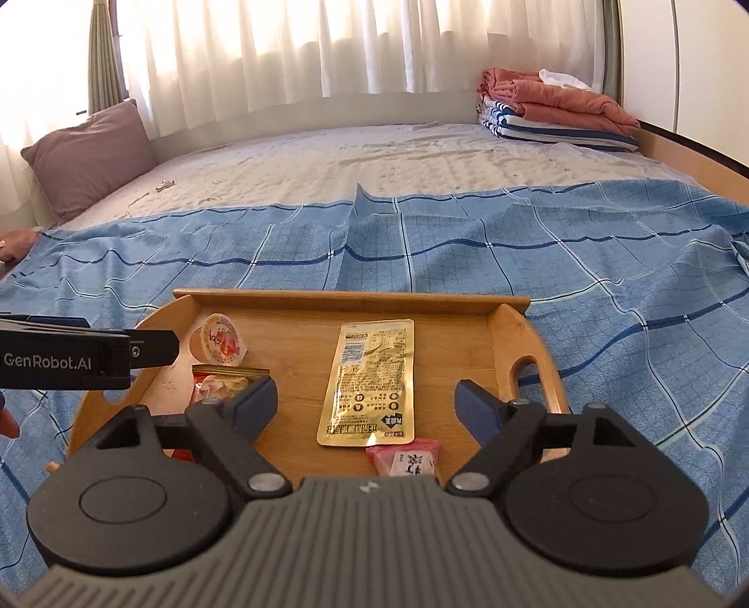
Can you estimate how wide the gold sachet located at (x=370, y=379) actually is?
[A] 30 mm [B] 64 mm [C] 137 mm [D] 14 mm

B

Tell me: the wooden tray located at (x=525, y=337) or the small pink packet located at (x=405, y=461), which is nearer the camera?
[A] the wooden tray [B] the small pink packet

B

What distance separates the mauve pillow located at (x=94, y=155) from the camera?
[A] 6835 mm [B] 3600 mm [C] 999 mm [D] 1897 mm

C

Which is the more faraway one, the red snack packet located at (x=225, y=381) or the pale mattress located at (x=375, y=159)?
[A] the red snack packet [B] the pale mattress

B

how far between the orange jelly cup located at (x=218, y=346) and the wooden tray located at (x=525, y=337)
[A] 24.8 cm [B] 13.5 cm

A

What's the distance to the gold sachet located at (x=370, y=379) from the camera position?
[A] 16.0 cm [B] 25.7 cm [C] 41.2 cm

B

